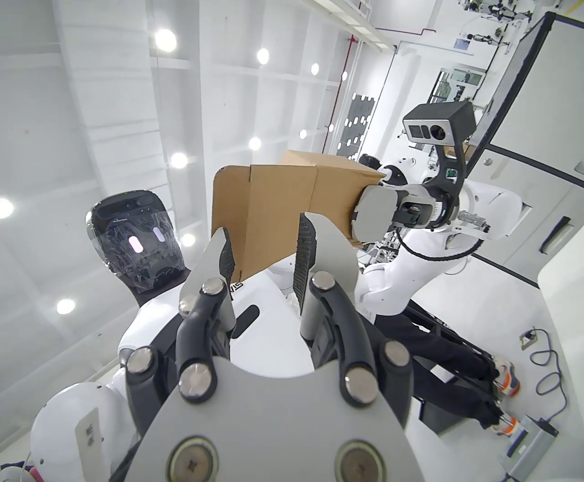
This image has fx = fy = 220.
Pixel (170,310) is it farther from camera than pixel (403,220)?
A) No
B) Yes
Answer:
B
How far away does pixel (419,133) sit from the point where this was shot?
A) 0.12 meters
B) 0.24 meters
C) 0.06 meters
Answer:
B
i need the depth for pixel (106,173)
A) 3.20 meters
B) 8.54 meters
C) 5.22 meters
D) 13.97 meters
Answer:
A
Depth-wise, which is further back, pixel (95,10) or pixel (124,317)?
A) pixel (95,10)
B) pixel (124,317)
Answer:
B
